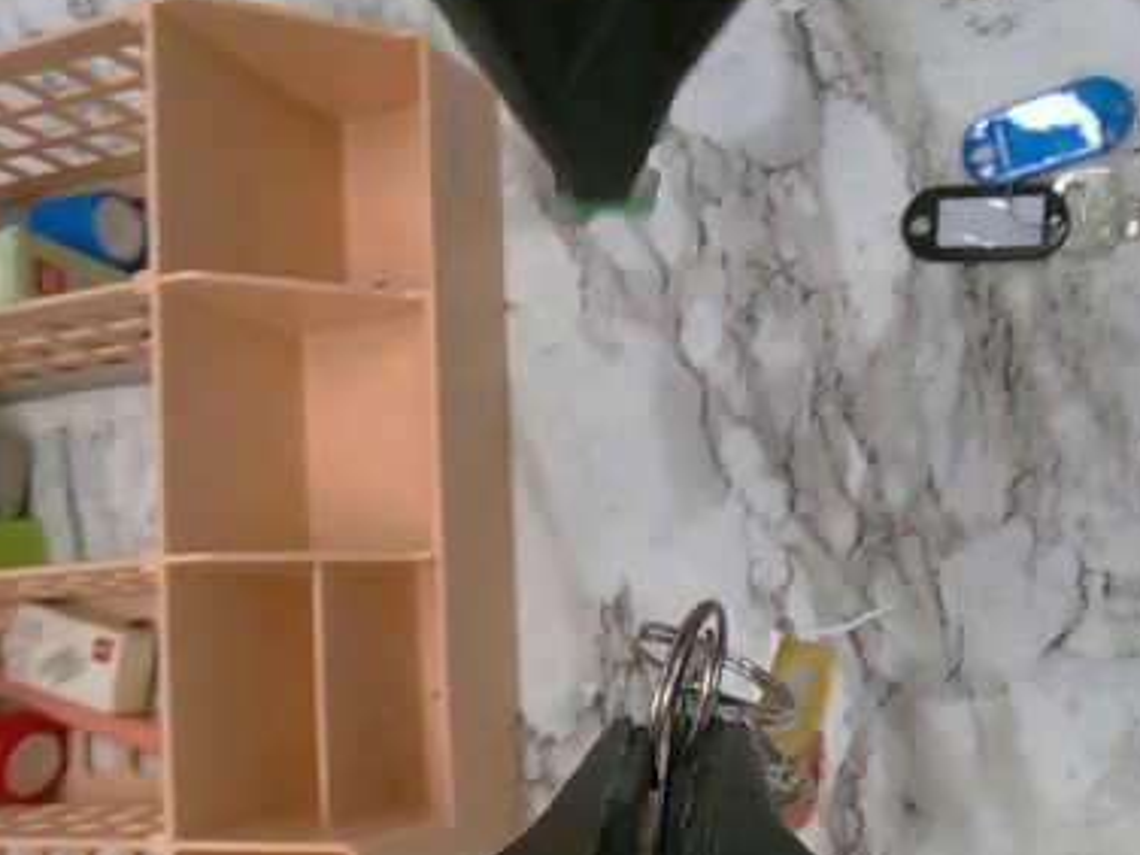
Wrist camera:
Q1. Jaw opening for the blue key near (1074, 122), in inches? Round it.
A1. roughly 1 inch

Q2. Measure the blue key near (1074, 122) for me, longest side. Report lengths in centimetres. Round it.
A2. roughly 5 centimetres

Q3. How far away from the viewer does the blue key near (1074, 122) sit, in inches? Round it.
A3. roughly 13 inches

